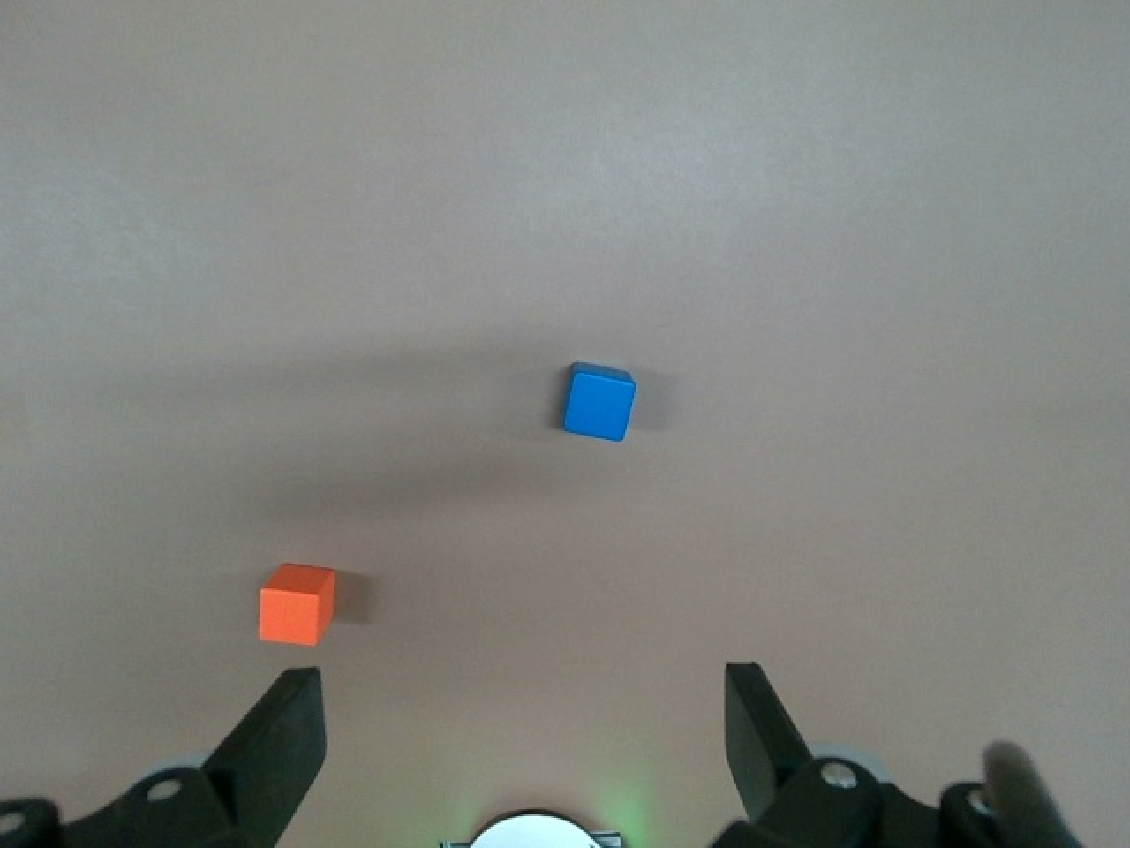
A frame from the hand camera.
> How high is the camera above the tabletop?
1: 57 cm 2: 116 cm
1
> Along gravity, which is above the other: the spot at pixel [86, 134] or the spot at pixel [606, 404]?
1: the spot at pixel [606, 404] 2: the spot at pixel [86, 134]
1
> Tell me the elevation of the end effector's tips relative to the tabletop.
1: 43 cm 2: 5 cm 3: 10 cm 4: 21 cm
1
